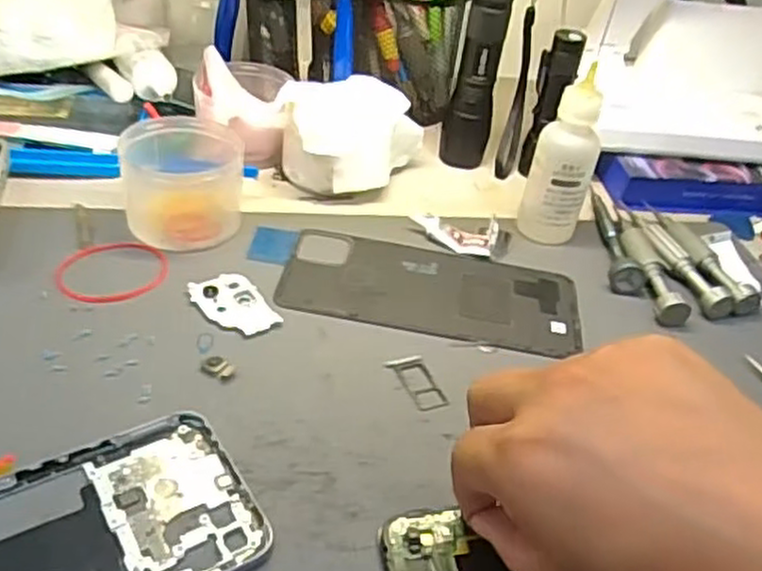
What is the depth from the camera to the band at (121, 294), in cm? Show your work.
Edges: (54, 279), (168, 267)
Actual size across the view ~ 5.9 cm
Size in pixels = sqrt((168 - 54)**2 + (279 - 267)**2) = 115 px
Focal length ~ 750 px
Depth = focal length * actual size / size in pixels = 750 * 5.9 / 115 = 38.5 cm
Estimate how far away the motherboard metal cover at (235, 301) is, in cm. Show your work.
Edges: (187, 284), (283, 321)
Actual size across the view ~ 5.1 cm
Size in pixels = sqrt((283 - 187)**2 + (321 - 284)**2) = 103 px
Depth = focal length * actual size / size in pixels = 750 * 5.1 / 103 = 37.1 cm
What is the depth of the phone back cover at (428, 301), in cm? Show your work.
Edges: (284, 267), (579, 321)
Actual size across the view ~ 16.0 cm
Size in pixels = sqrt((579 - 284)**2 + (321 - 267)**2) = 300 px
Depth = focal length * actual size / size in pixels = 750 * 16.0 / 300 = 40.0 cm
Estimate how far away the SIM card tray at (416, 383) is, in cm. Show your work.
Edges: (400, 358), (440, 408)
Actual size across the view ~ 2.9 cm
Size in pixels = sqrt((440 - 400)**2 + (408 - 358)**2) = 64 px
Depth = focal length * actual size / size in pixels = 750 * 2.9 / 64 = 34.0 cm
